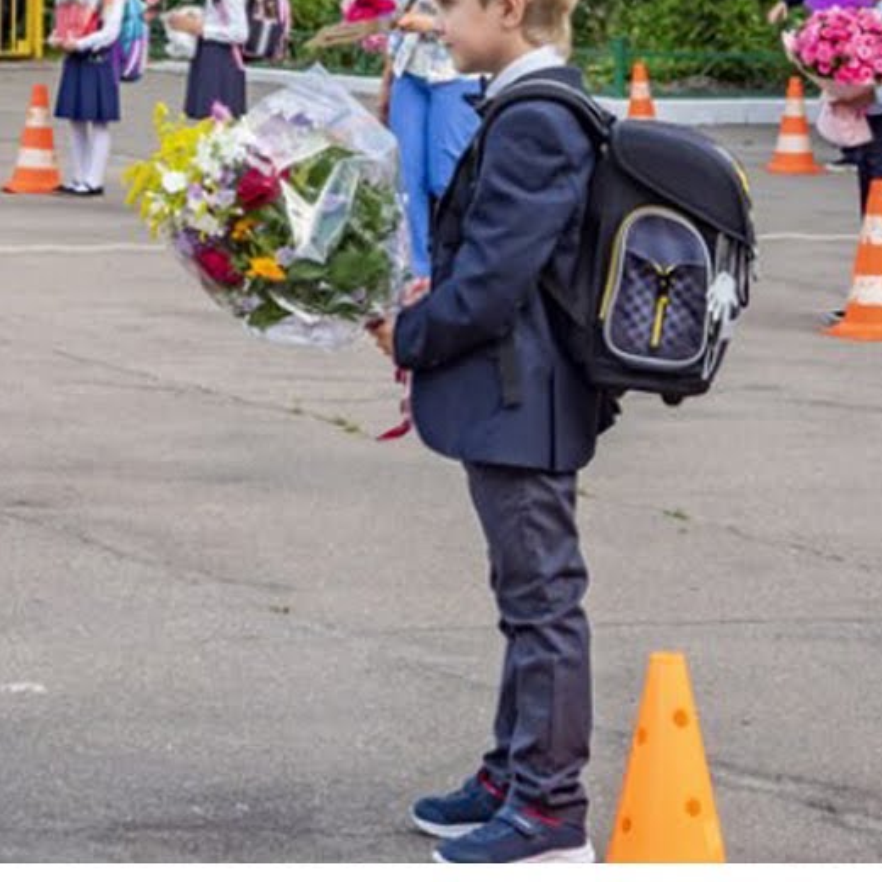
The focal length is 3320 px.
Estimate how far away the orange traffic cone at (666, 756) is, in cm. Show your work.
Opposite edges: (666, 651), (666, 863)
Real size ≈ 37.3 cm
Size in pixels = 863 − 651 = 212 px
Depth = focal length × real size ÷ size in pixels = 3320 × 37.3 ÷ 212 = 584.1 cm
